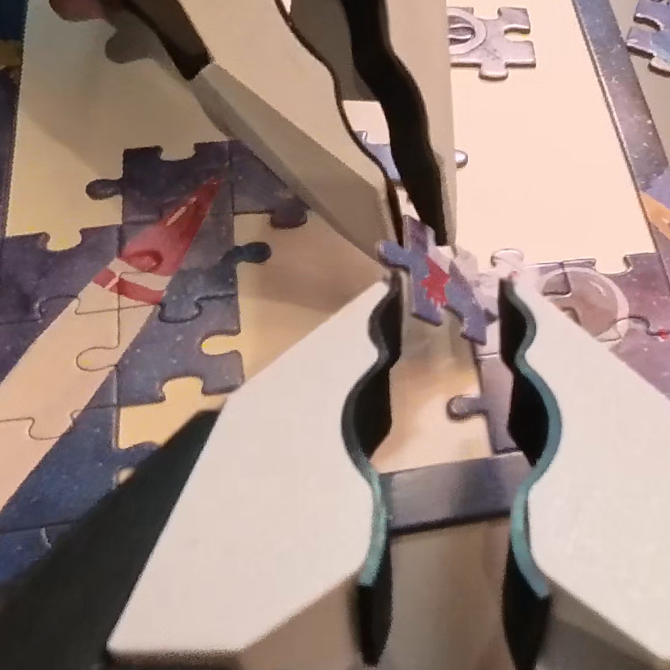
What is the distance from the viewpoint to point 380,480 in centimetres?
16.6

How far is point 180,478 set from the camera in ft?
0.287

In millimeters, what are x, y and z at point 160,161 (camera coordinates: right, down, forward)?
(-50, -53, 213)

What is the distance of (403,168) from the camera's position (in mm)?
168

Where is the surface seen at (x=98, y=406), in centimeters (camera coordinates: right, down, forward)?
(-5.8, 1.9, 18.2)

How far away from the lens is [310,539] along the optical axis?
3.00 inches

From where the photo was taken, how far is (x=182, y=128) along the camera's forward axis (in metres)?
0.218

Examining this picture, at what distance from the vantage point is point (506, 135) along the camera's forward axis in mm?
210

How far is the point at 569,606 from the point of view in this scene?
65 millimetres

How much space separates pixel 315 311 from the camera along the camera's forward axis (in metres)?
0.188

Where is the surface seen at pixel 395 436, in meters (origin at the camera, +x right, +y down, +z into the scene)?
(0.018, 0.027, 0.171)

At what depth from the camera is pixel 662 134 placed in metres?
0.206
